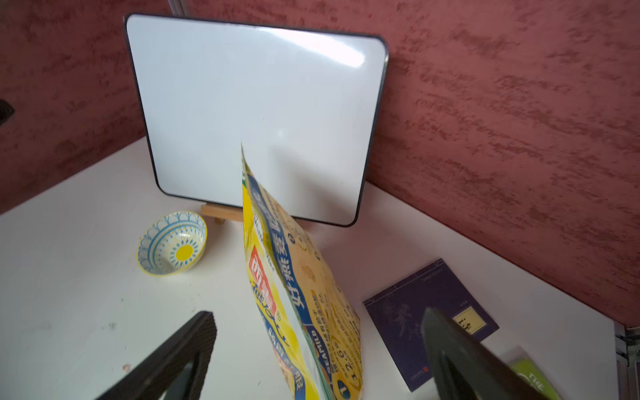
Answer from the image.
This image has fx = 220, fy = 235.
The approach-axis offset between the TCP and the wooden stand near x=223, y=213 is thirty-two centimetres.
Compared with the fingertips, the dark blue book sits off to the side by twenty-one centimetres to the right.
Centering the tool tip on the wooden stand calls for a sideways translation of nineteen centimetres to the left.
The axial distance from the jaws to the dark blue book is twenty-four centimetres.
